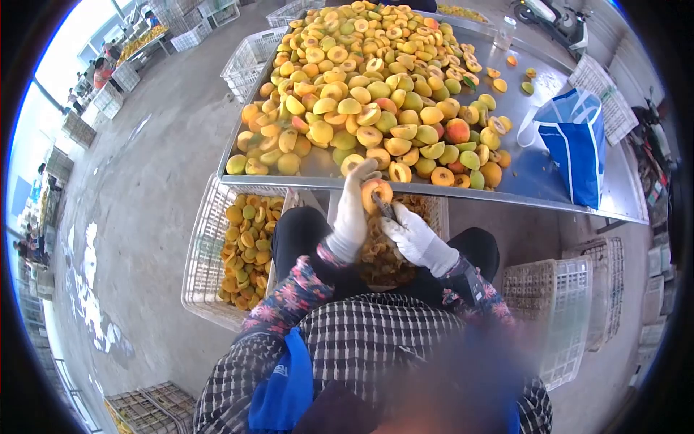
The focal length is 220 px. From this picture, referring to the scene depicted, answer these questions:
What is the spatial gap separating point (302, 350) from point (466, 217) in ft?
2.805

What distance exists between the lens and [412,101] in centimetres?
52.2

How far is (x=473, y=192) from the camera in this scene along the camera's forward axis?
44.7 cm

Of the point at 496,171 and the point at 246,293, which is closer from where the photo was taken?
the point at 496,171

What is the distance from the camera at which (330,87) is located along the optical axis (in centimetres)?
50.2

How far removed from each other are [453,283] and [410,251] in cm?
8.4

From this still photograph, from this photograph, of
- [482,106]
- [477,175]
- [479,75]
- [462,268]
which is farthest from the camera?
[479,75]

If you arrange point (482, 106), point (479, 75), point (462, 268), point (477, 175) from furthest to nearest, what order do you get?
point (479, 75) > point (482, 106) > point (477, 175) > point (462, 268)

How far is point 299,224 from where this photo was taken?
48.2 cm

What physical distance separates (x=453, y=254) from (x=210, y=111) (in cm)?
166.3

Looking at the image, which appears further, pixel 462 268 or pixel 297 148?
pixel 297 148

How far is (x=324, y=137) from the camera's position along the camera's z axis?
0.510 metres

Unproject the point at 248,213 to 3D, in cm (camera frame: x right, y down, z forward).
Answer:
(-38.9, -0.1, 82.6)

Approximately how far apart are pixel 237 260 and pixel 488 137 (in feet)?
3.062

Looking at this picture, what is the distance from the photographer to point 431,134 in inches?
18.86

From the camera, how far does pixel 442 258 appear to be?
1.038 feet

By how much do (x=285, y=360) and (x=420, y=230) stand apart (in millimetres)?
266

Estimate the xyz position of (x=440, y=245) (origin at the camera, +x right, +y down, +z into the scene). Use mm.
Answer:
(151, 51, 330)

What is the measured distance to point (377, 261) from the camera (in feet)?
2.048

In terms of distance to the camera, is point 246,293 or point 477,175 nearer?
point 477,175

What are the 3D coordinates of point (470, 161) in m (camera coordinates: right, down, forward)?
(0.294, -0.125, 0.462)

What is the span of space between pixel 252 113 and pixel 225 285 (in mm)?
671

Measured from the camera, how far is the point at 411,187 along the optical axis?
0.466 m
